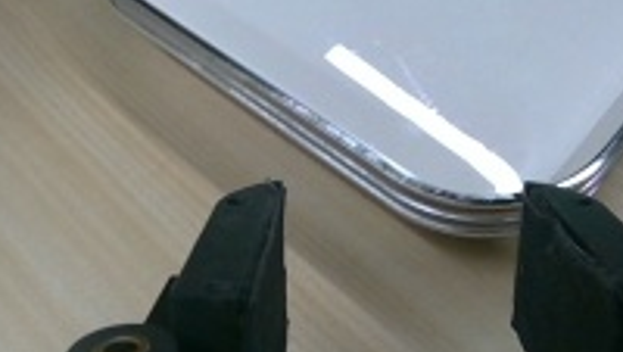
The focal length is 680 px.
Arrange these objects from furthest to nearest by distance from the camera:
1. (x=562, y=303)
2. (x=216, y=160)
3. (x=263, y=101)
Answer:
(x=216, y=160) → (x=263, y=101) → (x=562, y=303)

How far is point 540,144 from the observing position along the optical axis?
162 millimetres

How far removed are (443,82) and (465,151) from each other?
0.021 meters

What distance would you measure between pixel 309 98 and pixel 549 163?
0.207ft

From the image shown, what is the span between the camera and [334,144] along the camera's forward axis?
0.143 m

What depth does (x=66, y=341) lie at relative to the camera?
15.9 centimetres

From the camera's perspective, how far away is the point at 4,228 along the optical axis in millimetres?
177

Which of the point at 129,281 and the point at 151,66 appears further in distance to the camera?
the point at 151,66

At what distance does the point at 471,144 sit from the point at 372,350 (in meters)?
0.056

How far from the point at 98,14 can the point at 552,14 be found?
135mm

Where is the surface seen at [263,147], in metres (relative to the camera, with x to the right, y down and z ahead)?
(-0.012, -0.007, 0.178)

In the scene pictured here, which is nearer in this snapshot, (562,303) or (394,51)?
(562,303)

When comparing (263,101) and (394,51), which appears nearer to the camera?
(263,101)

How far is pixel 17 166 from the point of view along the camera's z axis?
7.36 inches

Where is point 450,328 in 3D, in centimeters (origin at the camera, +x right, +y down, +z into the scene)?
(3.0, 3.3, 14.6)

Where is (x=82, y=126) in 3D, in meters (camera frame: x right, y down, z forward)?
(-0.063, -0.014, 0.191)

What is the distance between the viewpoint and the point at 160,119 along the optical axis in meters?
0.188

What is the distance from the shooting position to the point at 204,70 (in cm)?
16.9

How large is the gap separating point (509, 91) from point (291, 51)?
60mm

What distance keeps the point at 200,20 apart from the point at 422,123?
0.074m

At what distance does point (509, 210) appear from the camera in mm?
129

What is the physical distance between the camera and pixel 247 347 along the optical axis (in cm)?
7.0

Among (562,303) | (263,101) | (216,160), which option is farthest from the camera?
(216,160)
